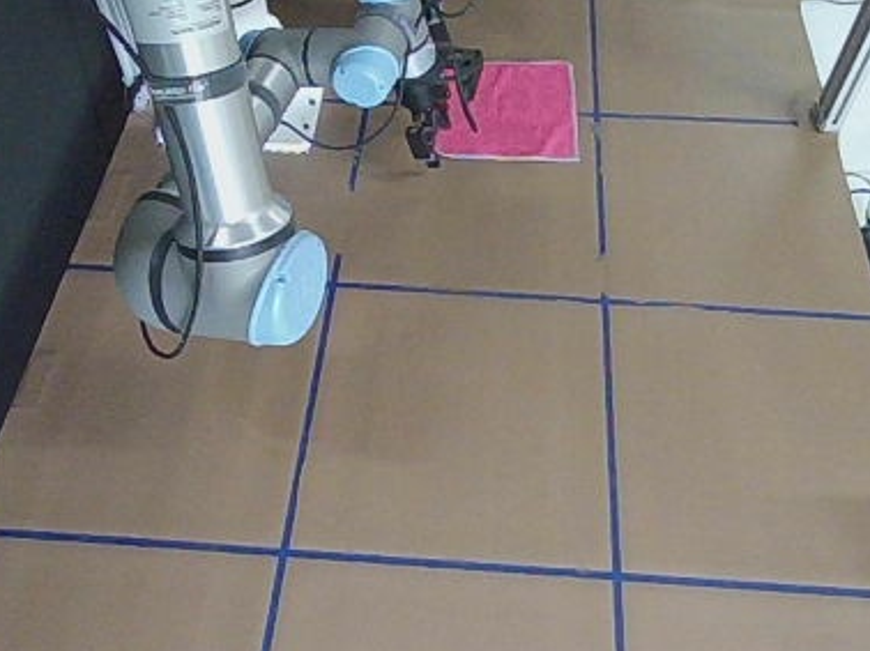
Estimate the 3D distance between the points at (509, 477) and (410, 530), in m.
0.143
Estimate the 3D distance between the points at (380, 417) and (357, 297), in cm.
20.2
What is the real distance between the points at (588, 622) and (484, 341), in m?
0.402
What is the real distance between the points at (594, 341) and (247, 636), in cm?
59.3
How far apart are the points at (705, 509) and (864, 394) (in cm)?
29.3
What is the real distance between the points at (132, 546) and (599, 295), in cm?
71.5
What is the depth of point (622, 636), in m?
0.965
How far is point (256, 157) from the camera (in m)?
0.778
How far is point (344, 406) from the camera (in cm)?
113.5
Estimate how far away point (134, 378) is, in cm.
116.0
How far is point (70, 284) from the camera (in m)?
1.245
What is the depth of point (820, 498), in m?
1.060
